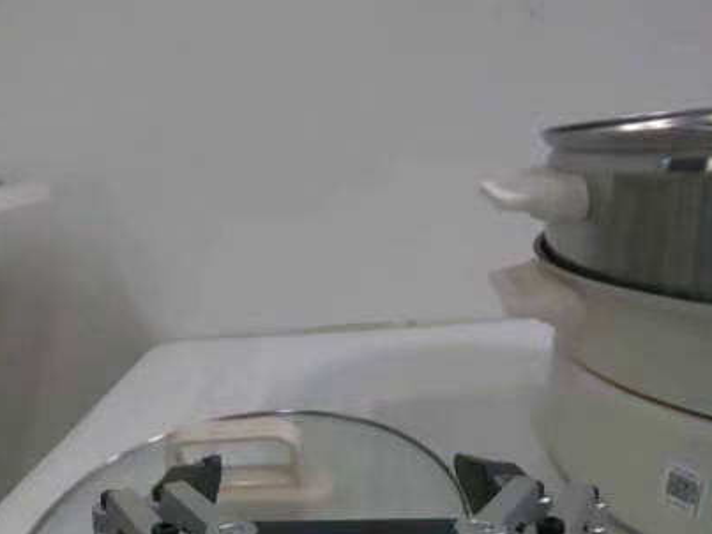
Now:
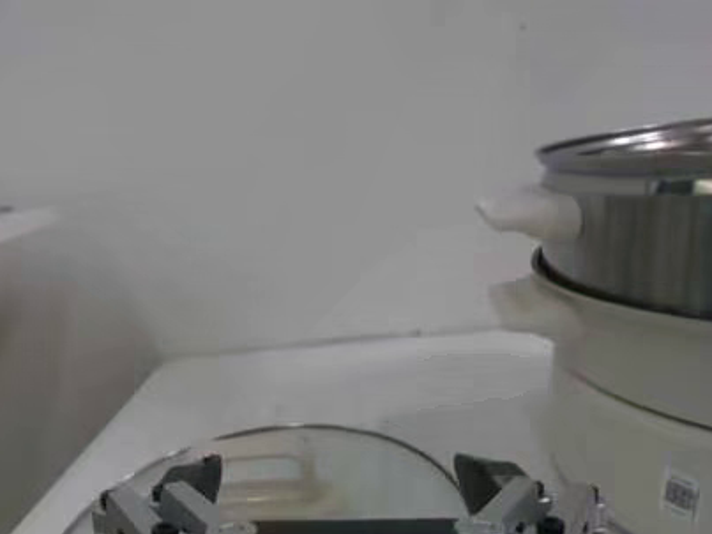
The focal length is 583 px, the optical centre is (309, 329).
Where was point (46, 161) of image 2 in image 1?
[39, 136]
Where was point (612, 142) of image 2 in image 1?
[621, 127]
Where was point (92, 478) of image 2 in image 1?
[77, 459]
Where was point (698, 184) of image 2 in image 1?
[711, 162]
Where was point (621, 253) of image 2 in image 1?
[628, 235]
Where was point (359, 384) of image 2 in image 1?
[353, 371]
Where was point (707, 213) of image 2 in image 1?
out of view
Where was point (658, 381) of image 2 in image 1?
[662, 369]
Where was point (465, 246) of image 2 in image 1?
[464, 234]
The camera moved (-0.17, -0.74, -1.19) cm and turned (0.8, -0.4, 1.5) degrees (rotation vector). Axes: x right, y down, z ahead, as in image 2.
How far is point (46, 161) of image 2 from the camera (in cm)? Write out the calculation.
Same point in image 1: (39, 136)
Lens distortion: small
Corrected for the turn = (39, 136) rotated by (-0.8, 0.4, -1.5) degrees = (40, 153)
Disparity in y = 153 − 161 = -8 px, too small to triangulate
Depth ≈ 68.3 cm
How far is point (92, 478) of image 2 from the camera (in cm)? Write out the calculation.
Same point in image 1: (77, 459)
Lens distortion: small
Corrected for the turn = (77, 459) rotated by (-0.8, 0.4, -1.5) degrees = (85, 473)
Disparity in x = 85 − 92 = -7 px, too small to triangulate
Depth ≈ 49.1 cm
